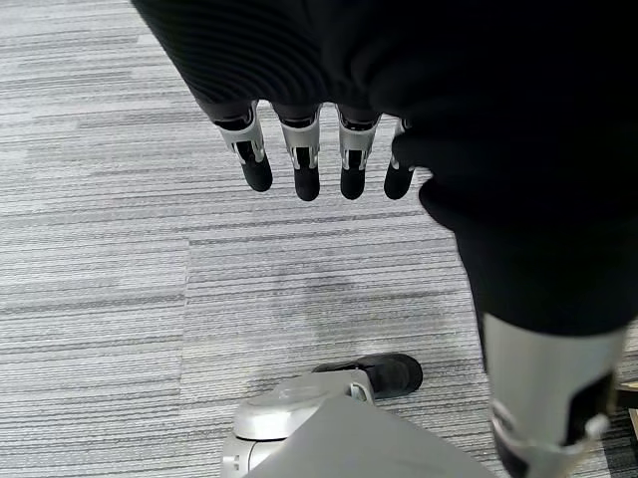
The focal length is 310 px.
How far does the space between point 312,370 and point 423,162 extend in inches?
18.12

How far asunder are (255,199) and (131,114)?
1.043 feet

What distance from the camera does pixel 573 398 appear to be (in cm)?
7.3

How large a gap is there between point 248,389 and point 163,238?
292mm

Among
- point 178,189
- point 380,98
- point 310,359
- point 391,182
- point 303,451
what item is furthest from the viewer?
point 178,189

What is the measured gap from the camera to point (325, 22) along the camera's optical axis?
0.057 meters

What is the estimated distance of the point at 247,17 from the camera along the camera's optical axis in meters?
0.064

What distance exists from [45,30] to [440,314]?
103.2 cm

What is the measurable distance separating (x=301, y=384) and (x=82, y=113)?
0.705 m

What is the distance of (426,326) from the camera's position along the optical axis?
19.90 inches

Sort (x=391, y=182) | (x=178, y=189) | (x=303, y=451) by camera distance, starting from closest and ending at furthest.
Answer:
1. (x=303, y=451)
2. (x=391, y=182)
3. (x=178, y=189)

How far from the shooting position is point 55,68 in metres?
0.651

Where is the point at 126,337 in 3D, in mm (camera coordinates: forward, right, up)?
(493, -315, -126)

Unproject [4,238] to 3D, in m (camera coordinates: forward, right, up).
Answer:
(0.533, -0.554, 0.032)

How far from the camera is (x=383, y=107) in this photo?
6.7 cm

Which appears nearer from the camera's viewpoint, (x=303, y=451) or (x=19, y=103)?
(x=303, y=451)

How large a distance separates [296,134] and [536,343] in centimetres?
12.9

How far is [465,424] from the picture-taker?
0.464 metres

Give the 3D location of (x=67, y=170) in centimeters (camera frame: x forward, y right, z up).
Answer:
(57.5, -47.6, 15.9)

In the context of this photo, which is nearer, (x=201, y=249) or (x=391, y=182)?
(x=391, y=182)

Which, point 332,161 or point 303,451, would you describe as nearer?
point 303,451

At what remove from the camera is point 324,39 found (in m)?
0.061

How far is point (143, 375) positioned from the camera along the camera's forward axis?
47.8 centimetres
